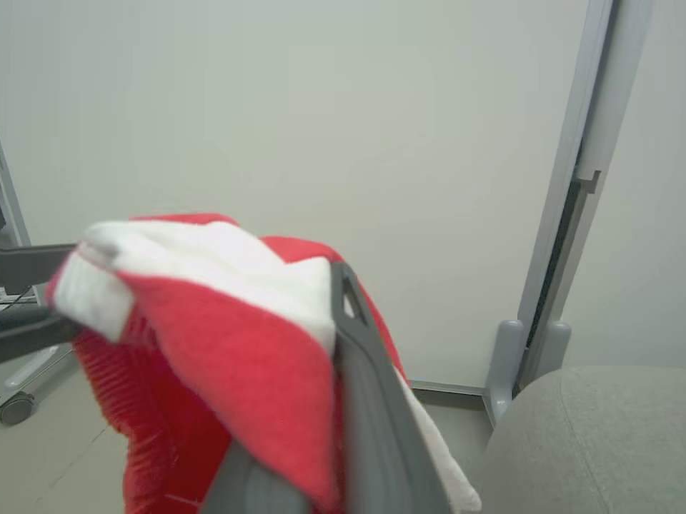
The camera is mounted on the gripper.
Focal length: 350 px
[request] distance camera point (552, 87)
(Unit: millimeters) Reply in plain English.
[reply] The estimated depth of point (552, 87) from the camera is 472 millimeters.
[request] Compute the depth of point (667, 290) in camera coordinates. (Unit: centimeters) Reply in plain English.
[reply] In camera coordinates, point (667, 290) has a depth of 56.8 centimeters.
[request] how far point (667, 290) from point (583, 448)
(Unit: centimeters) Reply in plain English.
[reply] distance from point (667, 290) to point (583, 448) is roughly 44.8 centimeters
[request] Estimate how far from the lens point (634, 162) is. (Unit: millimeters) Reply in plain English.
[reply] The camera is separated from point (634, 162) by 498 millimeters.
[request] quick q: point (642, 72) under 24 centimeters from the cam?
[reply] Nope.
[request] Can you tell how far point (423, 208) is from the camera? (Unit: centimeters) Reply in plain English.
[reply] Point (423, 208) lies at roughly 56.0 centimeters from the camera.
